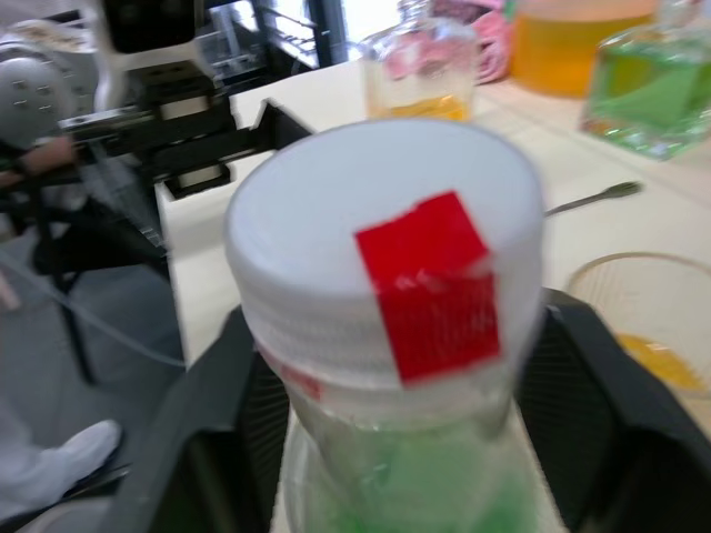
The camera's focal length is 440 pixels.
1. How far is the spot at pixel (416, 72) from where the picture was taken?
37.9 cm
2. Which lies at a shorter distance from the camera: the spot at pixel (586, 369) or the spot at pixel (677, 73)?
the spot at pixel (586, 369)
3. Estimate the camera's range to the spot at pixel (594, 362).
6.3 cm
4. How far from the camera would you say the spot at pixel (158, 73) is?
20.6 cm
5. Is it the case that the spot at pixel (696, 88) is closer to the camera than the spot at pixel (253, 388)?
nope
